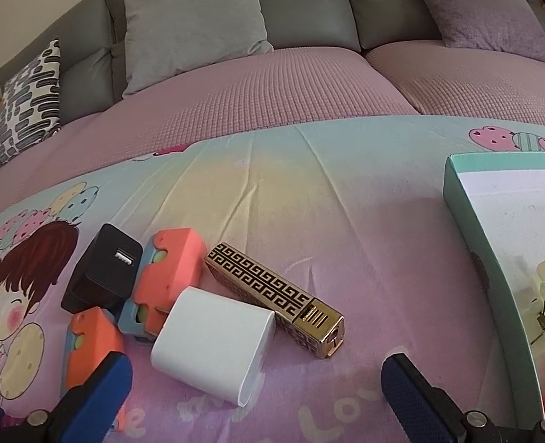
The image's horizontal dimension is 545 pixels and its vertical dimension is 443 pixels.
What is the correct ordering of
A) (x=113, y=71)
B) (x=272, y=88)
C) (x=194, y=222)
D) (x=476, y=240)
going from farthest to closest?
(x=113, y=71)
(x=272, y=88)
(x=194, y=222)
(x=476, y=240)

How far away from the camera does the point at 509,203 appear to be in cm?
15.1

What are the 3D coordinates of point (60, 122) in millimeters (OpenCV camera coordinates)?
(-755, -398, 860)

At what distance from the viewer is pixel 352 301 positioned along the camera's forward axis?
137 mm

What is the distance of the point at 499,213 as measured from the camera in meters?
0.148

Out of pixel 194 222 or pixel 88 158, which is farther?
pixel 88 158

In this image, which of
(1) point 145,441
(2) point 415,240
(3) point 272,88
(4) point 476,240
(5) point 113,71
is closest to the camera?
(1) point 145,441

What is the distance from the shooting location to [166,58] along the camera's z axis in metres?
0.642

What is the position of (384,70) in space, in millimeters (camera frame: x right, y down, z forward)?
(235, -324, 546)

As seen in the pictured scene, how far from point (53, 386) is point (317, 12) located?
91.8 cm

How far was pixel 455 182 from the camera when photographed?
14.3 centimetres

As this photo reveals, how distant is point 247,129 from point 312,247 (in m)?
0.227

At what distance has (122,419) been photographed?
111 mm

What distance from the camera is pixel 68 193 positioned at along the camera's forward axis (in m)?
0.315

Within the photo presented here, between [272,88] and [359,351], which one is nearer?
[359,351]

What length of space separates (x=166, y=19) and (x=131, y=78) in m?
0.184

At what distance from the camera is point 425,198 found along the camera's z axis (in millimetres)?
175

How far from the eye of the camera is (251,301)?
0.450 ft

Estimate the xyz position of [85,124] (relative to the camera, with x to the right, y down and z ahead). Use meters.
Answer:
(-0.565, -0.323, 0.770)

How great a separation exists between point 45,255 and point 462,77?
58.2 cm

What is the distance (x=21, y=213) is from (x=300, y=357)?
0.436 m

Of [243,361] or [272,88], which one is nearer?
[243,361]

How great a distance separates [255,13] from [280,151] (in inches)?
23.95
